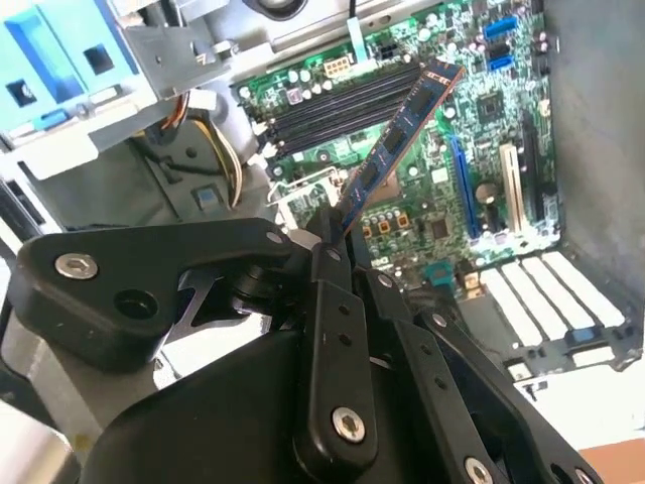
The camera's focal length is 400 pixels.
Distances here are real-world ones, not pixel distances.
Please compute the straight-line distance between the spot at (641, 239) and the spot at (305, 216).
26.3 cm
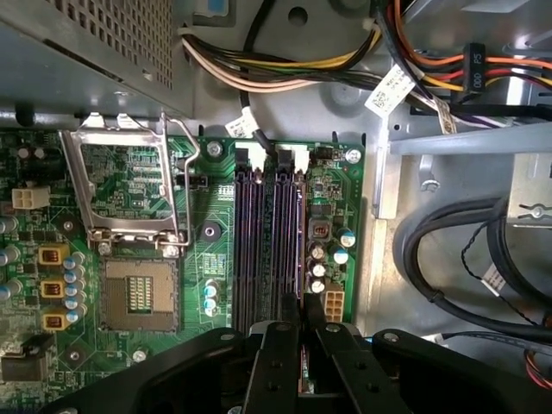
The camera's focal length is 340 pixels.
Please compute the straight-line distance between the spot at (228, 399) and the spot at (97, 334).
12.2 cm
